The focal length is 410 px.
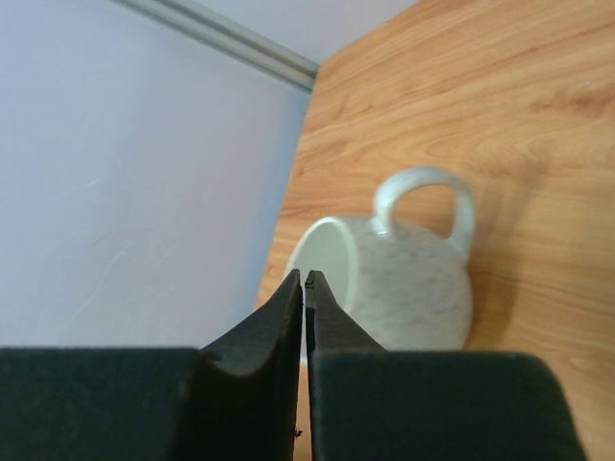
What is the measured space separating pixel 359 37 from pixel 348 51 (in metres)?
0.02

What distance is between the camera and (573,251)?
18.8cm

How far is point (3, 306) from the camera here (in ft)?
1.46

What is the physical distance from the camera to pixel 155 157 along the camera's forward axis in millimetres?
496

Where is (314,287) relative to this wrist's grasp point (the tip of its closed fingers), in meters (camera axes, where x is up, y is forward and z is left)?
(0.002, -0.026, -0.002)

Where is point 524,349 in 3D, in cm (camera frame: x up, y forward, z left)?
(-5.8, 19.7, -10.6)

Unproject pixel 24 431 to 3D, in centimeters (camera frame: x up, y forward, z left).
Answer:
(-1.5, 3.1, 2.1)

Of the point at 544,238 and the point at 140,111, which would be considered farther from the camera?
the point at 140,111

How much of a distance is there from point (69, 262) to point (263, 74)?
12.86 inches

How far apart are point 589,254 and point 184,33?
0.49m

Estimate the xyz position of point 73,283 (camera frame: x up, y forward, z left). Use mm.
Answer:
(-59, 469, 260)

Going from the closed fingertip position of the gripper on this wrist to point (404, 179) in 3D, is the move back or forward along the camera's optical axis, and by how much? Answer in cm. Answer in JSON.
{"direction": "forward", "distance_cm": 4.2}

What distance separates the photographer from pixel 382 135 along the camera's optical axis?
360mm

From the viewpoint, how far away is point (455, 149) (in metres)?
0.28

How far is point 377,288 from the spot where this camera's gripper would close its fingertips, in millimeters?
49

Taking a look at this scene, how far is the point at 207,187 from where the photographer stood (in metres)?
0.52

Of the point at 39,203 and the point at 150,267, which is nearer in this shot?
the point at 39,203

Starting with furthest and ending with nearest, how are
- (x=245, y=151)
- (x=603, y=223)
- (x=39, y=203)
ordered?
(x=245, y=151) → (x=39, y=203) → (x=603, y=223)

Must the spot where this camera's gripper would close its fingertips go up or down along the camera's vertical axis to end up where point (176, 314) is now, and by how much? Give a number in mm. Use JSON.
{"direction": "down", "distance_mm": 85}

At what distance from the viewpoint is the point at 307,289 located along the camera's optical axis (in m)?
0.12

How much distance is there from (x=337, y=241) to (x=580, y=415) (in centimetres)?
13.5

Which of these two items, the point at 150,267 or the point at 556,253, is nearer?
the point at 556,253

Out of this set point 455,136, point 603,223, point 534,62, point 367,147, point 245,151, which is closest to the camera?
point 603,223

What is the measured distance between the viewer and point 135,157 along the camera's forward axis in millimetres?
487

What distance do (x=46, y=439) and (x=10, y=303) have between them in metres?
0.51

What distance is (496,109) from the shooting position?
9.89 inches
